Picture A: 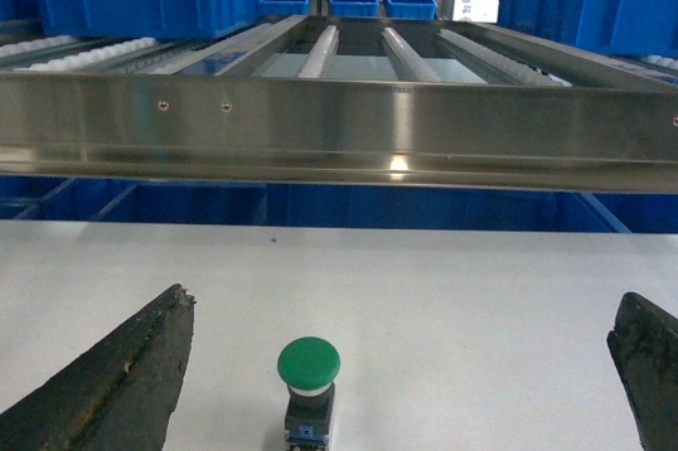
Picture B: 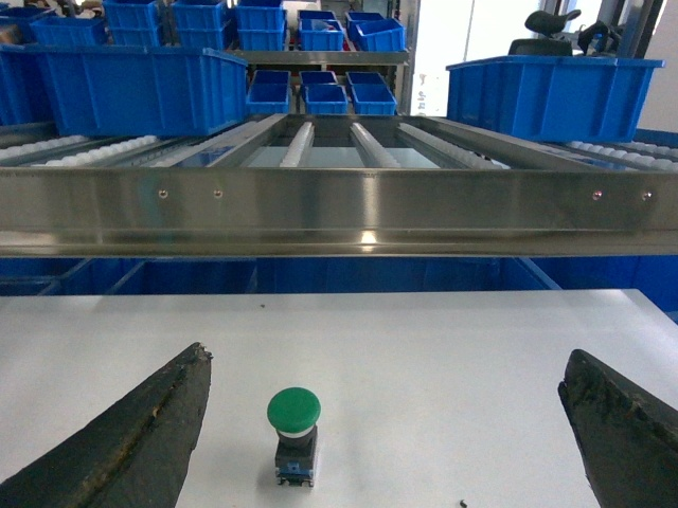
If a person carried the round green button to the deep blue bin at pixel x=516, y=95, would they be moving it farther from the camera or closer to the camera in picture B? farther
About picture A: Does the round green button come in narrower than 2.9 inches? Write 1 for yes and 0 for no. 1
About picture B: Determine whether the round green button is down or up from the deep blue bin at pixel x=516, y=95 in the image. down
